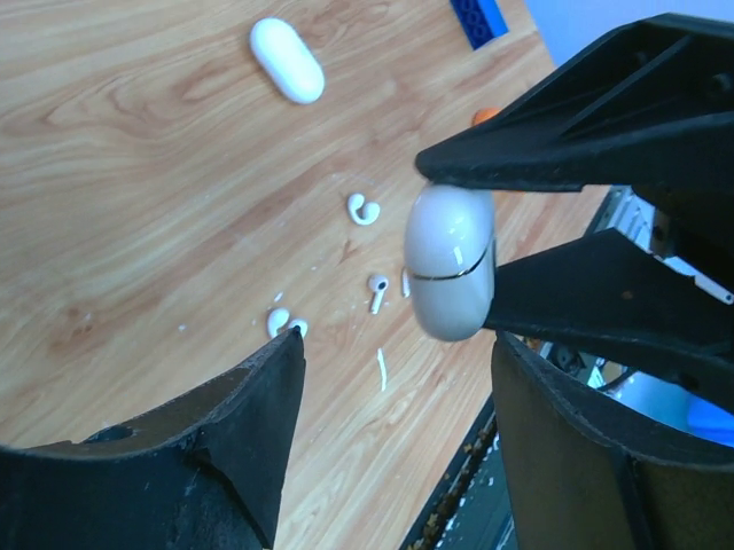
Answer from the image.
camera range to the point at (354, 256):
41.0 cm
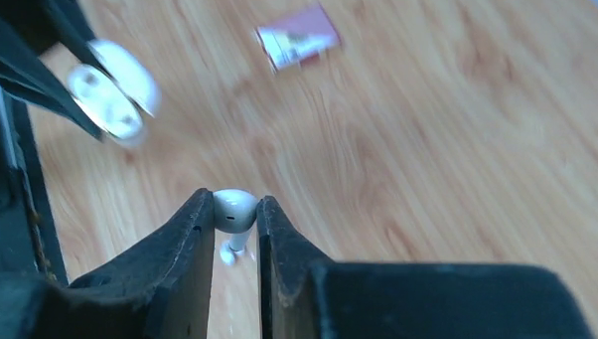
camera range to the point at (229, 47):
55.2 cm
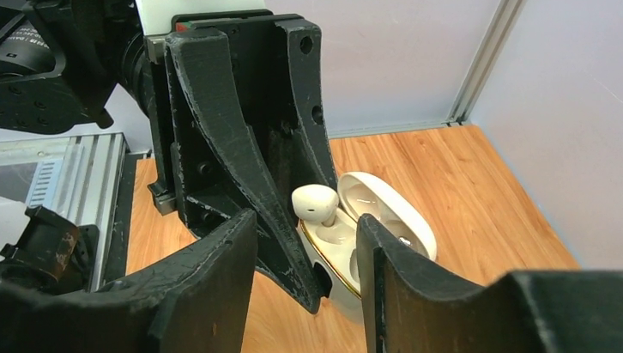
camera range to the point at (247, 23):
15.4 cm
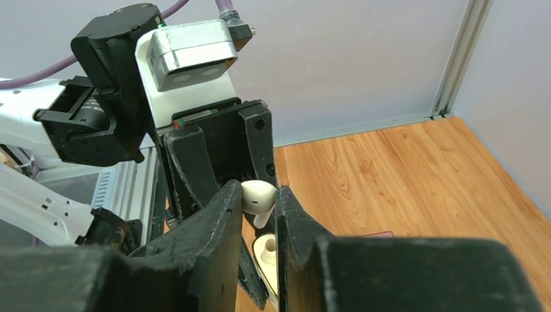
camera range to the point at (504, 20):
62.0 cm
